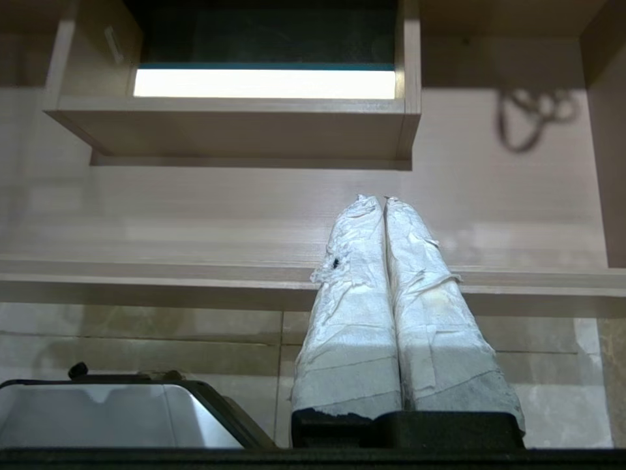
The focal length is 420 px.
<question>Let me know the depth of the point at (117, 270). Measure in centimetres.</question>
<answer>34.1 cm</answer>
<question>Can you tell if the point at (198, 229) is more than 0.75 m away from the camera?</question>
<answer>no</answer>
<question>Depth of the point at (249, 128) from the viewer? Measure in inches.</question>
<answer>19.1 in</answer>
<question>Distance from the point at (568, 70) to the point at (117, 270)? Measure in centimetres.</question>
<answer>60.3 cm</answer>
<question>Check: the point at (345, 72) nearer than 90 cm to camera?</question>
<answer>yes</answer>
